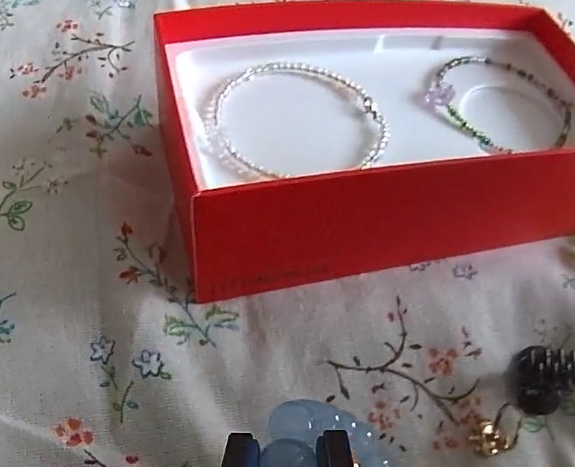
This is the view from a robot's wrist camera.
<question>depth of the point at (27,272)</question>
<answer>Roughly 19.1cm from the viewpoint.</answer>
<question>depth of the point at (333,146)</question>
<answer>Roughly 20.0cm from the viewpoint.</answer>
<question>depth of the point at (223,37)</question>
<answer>Roughly 21.8cm from the viewpoint.</answer>
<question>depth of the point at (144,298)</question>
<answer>Roughly 18.9cm from the viewpoint.</answer>
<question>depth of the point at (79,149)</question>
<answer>Roughly 22.5cm from the viewpoint.</answer>
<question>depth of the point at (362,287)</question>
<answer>Roughly 20.7cm from the viewpoint.</answer>
